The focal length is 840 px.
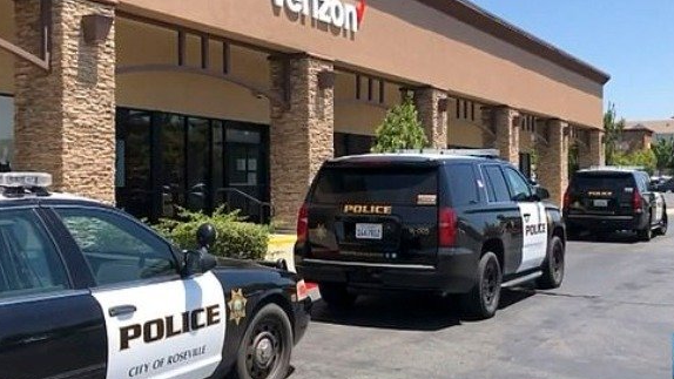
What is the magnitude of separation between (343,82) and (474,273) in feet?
49.6

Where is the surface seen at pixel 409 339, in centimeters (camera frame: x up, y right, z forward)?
(-150, 72, 844)

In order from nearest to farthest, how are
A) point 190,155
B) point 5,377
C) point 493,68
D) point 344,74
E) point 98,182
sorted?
point 5,377
point 98,182
point 190,155
point 344,74
point 493,68

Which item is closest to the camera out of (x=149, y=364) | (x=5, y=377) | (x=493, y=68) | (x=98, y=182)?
(x=5, y=377)

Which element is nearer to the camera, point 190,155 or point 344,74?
point 190,155

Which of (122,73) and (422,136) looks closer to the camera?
(122,73)

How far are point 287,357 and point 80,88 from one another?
716 cm

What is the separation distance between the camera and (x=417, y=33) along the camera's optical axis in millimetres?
22734

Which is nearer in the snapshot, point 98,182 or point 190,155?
point 98,182

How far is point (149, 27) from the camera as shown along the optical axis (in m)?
16.7

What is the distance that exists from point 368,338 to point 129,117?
10101 millimetres

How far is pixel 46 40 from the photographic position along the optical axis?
12.0m

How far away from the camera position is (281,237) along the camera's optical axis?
56.8ft

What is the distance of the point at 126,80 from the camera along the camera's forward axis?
1660 cm

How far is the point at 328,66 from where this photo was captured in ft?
61.5

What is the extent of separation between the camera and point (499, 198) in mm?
10243

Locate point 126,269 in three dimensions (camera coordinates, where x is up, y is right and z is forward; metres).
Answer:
(-0.48, -1.27, 5.09)

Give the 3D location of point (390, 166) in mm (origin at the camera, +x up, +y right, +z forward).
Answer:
(258, 587, 9249)

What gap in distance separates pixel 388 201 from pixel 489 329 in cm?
174

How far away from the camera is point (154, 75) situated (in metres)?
17.3

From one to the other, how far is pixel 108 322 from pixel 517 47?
27192mm

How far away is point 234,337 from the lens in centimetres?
579

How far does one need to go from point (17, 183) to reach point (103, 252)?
2.42ft
